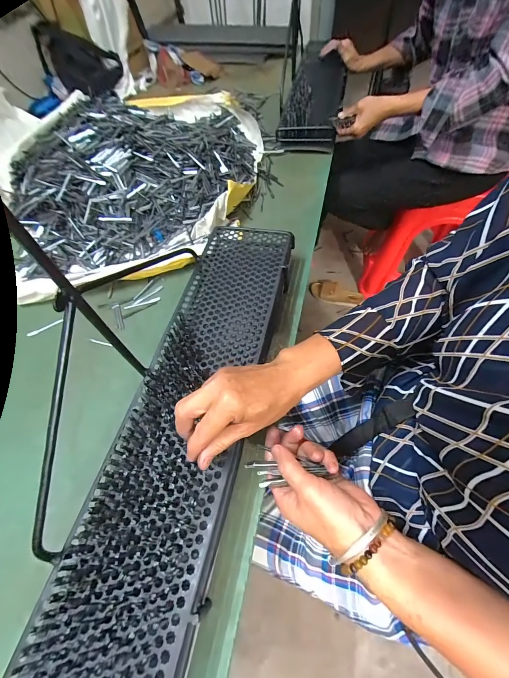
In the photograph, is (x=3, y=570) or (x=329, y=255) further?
(x=329, y=255)

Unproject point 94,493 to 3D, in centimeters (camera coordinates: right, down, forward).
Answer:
(-16.8, 16.3, 30.1)

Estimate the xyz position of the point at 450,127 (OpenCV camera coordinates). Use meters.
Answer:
(0.462, -0.500, 0.674)

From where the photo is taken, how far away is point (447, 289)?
0.288 meters

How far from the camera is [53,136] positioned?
2.220 ft

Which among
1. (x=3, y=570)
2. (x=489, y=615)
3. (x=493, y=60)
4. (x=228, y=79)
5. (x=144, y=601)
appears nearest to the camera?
(x=489, y=615)

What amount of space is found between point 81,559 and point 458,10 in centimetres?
121.5

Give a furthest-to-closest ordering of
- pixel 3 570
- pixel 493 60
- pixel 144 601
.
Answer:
1. pixel 493 60
2. pixel 3 570
3. pixel 144 601

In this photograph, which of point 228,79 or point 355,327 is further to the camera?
point 228,79

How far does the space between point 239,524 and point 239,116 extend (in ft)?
3.283

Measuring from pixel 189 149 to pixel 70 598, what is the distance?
812 millimetres

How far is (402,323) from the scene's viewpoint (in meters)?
0.300

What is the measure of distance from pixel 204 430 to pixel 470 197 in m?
1.001

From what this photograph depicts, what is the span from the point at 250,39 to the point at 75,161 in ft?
3.467

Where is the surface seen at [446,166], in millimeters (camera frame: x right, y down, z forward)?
(495, -447, 738)

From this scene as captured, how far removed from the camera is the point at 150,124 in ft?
2.435

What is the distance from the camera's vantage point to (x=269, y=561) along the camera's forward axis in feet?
1.293

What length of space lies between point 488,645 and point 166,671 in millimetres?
240

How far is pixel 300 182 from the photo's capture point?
699 mm

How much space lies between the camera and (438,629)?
19.8cm

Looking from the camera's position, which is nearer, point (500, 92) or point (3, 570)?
point (3, 570)

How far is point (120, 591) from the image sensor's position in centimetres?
26.3

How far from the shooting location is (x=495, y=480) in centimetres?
19.8
